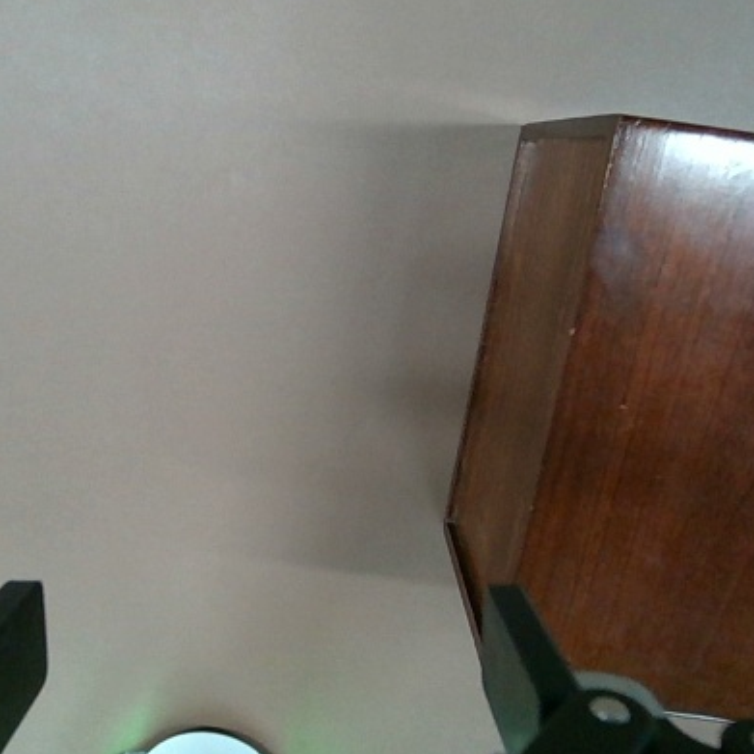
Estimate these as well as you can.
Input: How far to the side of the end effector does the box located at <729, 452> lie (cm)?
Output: 24.4cm to the right to line up with the box located at <729, 452>.
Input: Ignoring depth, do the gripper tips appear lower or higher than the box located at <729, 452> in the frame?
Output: In the frame, the gripper tips appear lower than the box located at <729, 452>.
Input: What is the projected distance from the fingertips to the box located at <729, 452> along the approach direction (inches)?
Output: 9.8in from the fingertips.
